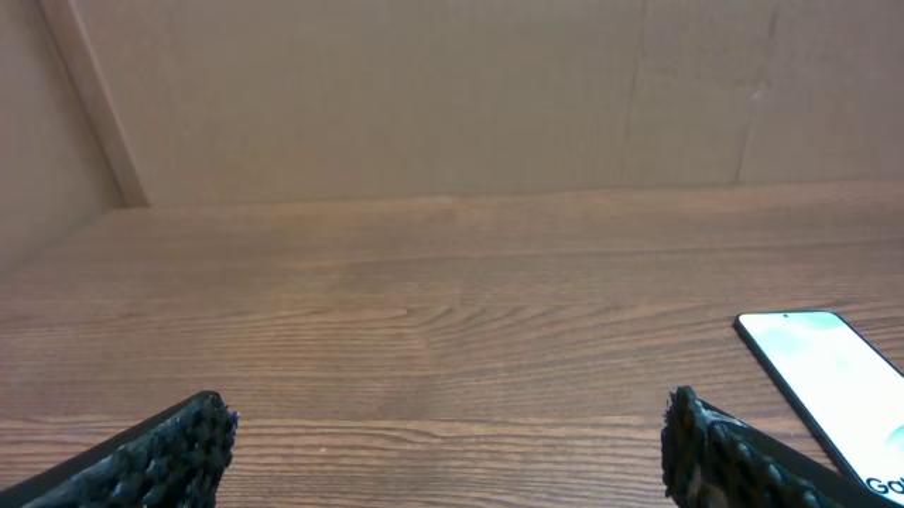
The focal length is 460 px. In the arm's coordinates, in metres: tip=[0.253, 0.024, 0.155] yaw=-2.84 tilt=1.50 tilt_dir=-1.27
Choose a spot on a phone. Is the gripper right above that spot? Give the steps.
Phone: at (828, 374)
Where the gripper would land: below the image
Gap right in the image ≈ 0.243 m
Gap up in the image ≈ 0.156 m
Image right, in the arm's axes = (cos(yaw), sin(yaw)) = (cos(-2.84), sin(-2.84)) = (-0.955, -0.297)
Image up, in the arm's axes = (-sin(yaw), cos(yaw)) = (0.297, -0.955)
Move = gap right × image right + gap up × image up = 0.243 × (-0.955, -0.297) + 0.156 × (0.297, -0.955) = (-0.186, -0.221) m
Goal = tip + move = (0.253, 0.024) + (-0.186, -0.221) = (0.067, -0.197) m
Distance to move = √((-0.186)² + (-0.221)²) = 0.289 m
Lined up (within 0.02 m)? 0.289 ≥ 0.02, so no
